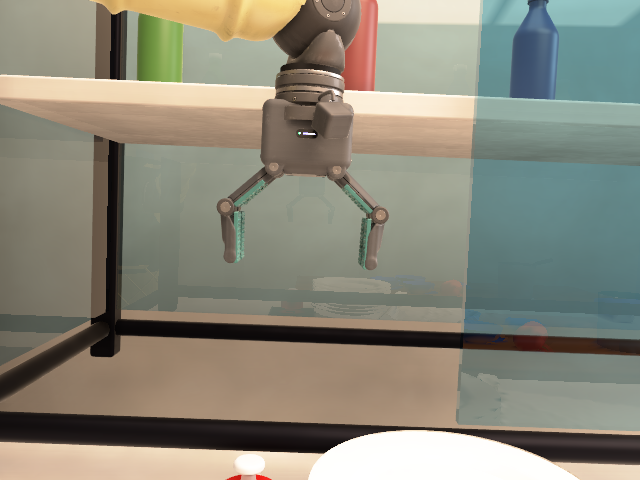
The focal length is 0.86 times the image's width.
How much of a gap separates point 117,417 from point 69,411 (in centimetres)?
100.9

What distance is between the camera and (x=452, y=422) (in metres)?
1.52

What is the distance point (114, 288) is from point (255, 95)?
0.65m

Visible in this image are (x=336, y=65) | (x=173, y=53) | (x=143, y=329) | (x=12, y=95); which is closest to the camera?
(x=336, y=65)

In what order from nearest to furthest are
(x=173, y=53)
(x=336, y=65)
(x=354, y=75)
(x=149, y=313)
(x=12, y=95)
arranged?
(x=336, y=65) < (x=12, y=95) < (x=354, y=75) < (x=173, y=53) < (x=149, y=313)

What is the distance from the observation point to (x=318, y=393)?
4.961ft

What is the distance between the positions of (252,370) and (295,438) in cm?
89.7

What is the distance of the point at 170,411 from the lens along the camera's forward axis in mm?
1511

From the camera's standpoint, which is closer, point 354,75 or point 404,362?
point 354,75

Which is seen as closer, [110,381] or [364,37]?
[364,37]

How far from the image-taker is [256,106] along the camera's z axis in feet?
2.15

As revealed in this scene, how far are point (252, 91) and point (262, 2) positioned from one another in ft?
0.67

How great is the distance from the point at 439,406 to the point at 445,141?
35.67 inches

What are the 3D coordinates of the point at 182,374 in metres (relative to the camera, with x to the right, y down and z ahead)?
(-0.374, 0.366, 1.505)

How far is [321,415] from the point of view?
1516 mm

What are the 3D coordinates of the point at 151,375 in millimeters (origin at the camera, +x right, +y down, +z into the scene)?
(-458, 368, 1504)

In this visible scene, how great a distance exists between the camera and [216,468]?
71.1 centimetres

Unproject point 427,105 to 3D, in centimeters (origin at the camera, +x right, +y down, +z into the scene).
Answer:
(12.7, -15.9, 65.7)

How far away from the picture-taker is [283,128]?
0.48 m

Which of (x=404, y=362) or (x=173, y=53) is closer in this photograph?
(x=173, y=53)

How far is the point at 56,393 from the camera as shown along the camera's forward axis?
1.50m

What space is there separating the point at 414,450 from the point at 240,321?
3.186 ft

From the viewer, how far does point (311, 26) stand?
0.47 m
